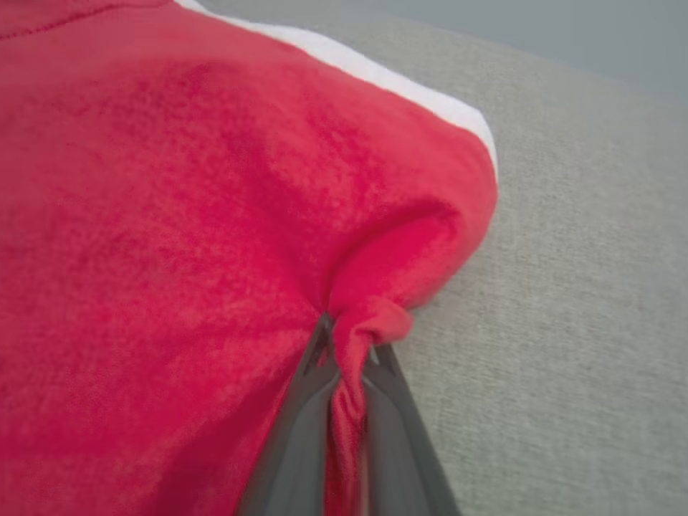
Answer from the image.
[INFO] pixel (667, 276) distance from lens: 14 centimetres
[INFO] pixel (246, 266) z-depth: 10 centimetres
[INFO] distance from camera to pixel (534, 394): 11 centimetres
[INFO] pixel (119, 408) camera range: 9 centimetres
[INFO] est. distance pixel (534, 394) to pixel (632, 381): 4 centimetres
[INFO] pixel (119, 408) to pixel (246, 266) straight line: 5 centimetres
[INFO] distance camera to pixel (398, 271): 9 centimetres
[INFO] pixel (36, 286) observed depth: 9 centimetres
